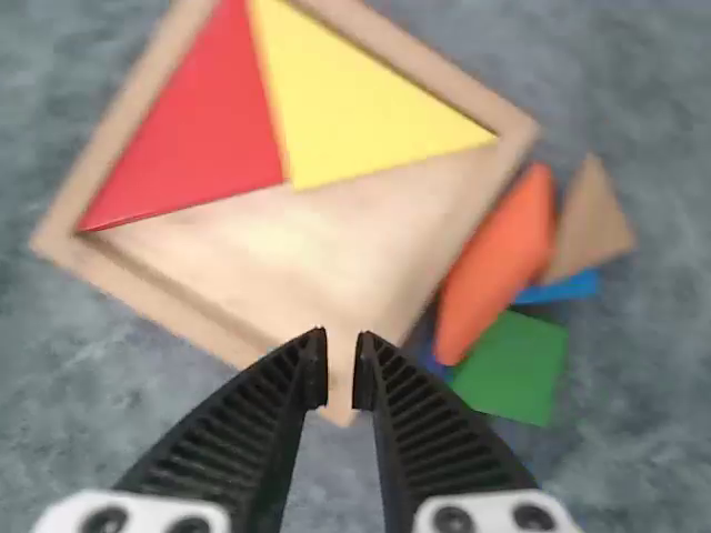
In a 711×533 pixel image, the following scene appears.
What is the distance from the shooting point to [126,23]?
17.0cm

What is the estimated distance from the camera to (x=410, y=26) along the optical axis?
0.17m

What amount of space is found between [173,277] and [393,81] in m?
0.10

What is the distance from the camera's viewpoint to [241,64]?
16.3 centimetres

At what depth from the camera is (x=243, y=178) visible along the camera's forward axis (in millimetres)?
164

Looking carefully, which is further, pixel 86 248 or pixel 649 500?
pixel 649 500

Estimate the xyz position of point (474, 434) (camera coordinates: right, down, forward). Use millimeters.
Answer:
(22, 31, 90)

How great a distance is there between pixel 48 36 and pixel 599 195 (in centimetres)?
18.8

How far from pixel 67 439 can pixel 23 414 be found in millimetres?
17

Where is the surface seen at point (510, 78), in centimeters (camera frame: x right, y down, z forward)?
(5.6, -6.3, 17.6)

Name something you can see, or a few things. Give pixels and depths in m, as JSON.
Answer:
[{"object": "green square", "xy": [510, 365], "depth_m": 0.174}, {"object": "tan triangle", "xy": [589, 221], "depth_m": 0.159}]

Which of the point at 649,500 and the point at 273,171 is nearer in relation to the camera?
the point at 273,171

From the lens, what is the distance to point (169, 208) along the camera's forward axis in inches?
6.52

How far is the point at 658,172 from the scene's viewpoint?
0.18 meters

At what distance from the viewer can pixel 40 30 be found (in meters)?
0.17

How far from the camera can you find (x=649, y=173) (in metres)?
0.18
